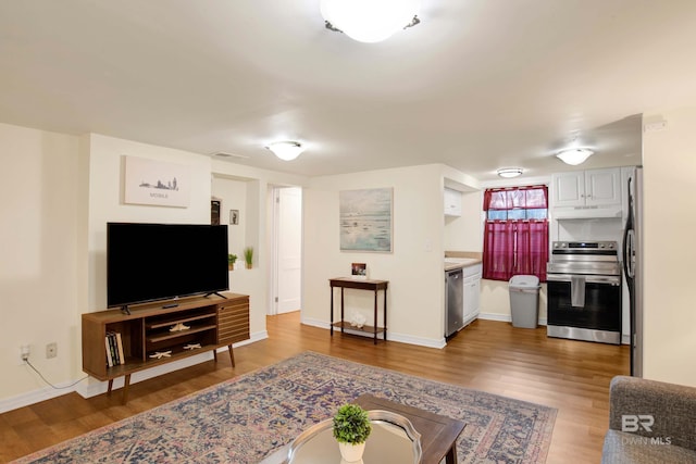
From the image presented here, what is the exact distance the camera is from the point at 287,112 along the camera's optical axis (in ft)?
8.67

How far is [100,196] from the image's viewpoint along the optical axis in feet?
10.6

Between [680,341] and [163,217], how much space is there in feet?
14.7

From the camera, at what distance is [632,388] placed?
5.73 feet

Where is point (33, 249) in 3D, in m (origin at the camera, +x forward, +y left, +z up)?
(3.08, 2.69, -0.15)

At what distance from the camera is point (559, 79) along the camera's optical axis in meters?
2.08

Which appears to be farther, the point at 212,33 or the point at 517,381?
the point at 517,381

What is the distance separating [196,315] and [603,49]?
383cm

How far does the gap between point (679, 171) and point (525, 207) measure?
3.17 m

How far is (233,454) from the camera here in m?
2.28

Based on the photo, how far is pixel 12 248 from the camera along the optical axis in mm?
2969

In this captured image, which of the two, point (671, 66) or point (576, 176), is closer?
point (671, 66)

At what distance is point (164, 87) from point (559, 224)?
17.6ft

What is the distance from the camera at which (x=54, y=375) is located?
3.19 m

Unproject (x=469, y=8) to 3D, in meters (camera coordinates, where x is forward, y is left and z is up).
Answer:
(1.43, -0.48, 0.89)

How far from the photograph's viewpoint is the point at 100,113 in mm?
2674

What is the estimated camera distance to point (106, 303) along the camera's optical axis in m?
3.31

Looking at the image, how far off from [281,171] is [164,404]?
320 cm

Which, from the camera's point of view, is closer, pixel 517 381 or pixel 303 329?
pixel 517 381

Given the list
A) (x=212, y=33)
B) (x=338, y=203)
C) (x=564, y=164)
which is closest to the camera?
(x=212, y=33)

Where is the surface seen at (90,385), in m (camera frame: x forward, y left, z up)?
(3.17, 2.26, -1.34)

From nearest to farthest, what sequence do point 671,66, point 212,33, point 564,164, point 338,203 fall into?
point 212,33, point 671,66, point 564,164, point 338,203

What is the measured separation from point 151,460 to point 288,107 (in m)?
2.43
